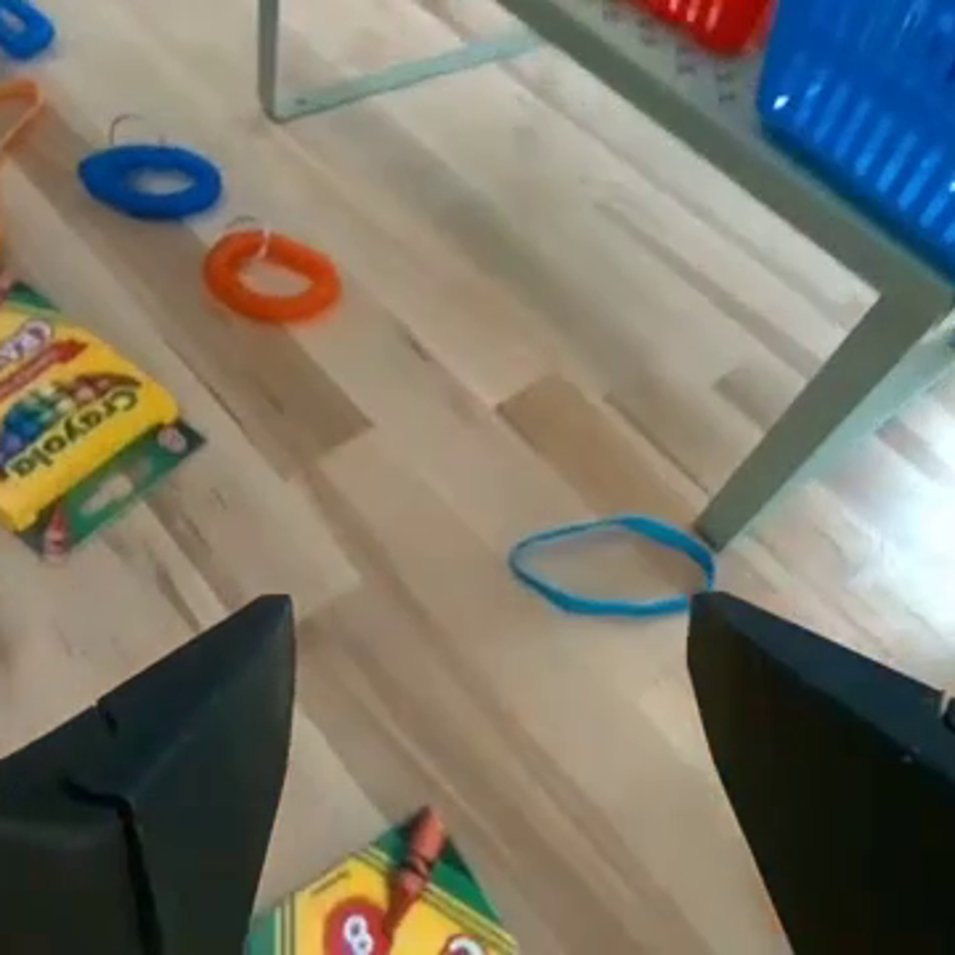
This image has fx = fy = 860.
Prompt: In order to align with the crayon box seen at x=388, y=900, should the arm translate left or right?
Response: left

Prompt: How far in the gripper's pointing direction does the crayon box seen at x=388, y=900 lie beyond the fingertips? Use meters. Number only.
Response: 0.079

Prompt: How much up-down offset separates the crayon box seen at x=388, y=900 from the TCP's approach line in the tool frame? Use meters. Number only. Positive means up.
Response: -0.134

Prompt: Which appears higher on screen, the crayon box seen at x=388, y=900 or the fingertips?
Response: the fingertips

